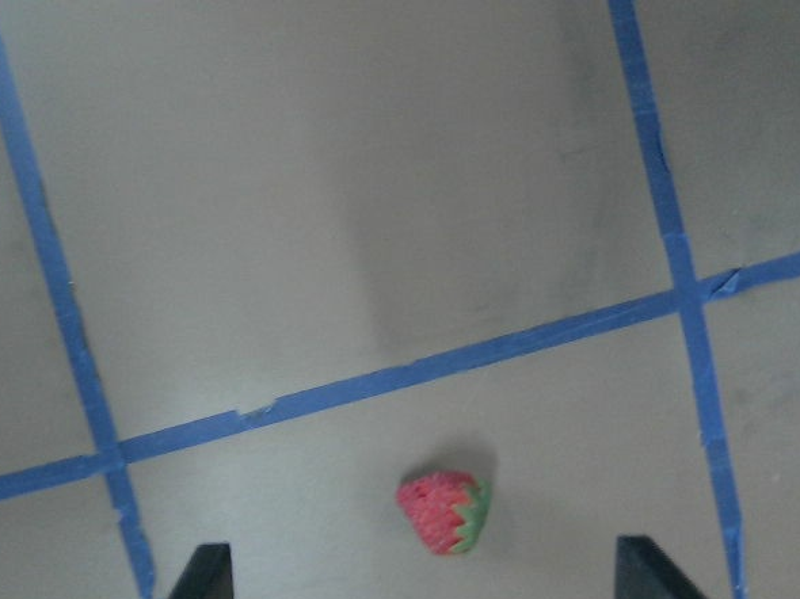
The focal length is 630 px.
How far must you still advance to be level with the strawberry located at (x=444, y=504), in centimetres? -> approx. 7.3 centimetres
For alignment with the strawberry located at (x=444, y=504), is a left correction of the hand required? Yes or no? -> no
